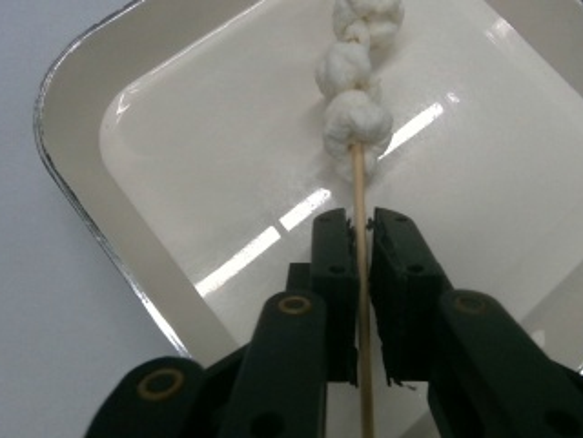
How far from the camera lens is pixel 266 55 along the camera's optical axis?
12.9 centimetres

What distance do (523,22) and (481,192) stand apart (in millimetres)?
61

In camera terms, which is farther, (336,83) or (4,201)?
(4,201)

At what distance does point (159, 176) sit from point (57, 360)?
0.188ft

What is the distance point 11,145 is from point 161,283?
68 mm

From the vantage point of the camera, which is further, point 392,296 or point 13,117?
point 13,117

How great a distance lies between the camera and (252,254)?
4.53 inches

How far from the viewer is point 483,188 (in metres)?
0.118

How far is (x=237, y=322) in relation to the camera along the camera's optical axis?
0.111 meters

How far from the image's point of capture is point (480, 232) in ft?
0.378

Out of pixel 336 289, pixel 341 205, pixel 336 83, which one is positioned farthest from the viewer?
pixel 341 205

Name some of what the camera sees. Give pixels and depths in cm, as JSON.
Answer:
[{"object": "shallow white square tray", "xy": [70, 172], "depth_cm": 10.8}]

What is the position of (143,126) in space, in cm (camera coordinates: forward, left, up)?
(12.4, 4.5, 2.8)

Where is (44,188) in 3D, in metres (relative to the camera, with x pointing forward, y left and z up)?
(0.123, 0.073, 0.009)

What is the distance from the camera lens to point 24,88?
0.130m

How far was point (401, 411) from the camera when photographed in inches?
4.13

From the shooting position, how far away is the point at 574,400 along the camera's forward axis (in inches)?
1.75

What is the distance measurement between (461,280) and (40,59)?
0.149 metres
